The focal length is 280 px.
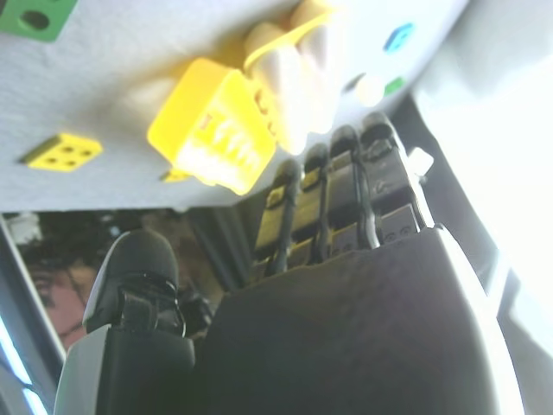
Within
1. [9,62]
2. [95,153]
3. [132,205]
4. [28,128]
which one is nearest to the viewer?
[9,62]

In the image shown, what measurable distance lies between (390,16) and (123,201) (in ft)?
1.41

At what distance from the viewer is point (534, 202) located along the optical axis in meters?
0.56

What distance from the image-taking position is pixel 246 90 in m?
0.25

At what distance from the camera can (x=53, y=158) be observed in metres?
0.24

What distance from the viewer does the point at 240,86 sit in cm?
24.0

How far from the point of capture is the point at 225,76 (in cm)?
21.3

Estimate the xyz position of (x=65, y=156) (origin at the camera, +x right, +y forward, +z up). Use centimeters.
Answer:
(-20.2, 24.6, 5.7)

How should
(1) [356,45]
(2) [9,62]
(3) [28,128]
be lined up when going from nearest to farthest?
(2) [9,62] < (3) [28,128] < (1) [356,45]

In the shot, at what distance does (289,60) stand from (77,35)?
14.0 cm

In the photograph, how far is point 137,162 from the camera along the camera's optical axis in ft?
1.10

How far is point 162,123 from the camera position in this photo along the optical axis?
0.22 meters

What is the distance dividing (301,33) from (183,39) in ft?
0.29

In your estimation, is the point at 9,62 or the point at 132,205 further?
the point at 132,205

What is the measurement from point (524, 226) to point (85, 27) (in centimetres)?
73.1

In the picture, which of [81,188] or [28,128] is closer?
[28,128]

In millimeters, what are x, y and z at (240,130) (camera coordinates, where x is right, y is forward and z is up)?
(-60, 313, 100)

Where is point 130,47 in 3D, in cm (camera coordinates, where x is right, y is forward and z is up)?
(-11.0, 18.7, 11.5)

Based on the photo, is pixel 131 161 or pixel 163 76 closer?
pixel 163 76

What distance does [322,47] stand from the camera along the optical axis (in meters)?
0.23

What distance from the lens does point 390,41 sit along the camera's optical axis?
1.268ft

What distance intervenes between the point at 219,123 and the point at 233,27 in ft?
0.28

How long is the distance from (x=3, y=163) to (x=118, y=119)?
0.09 m
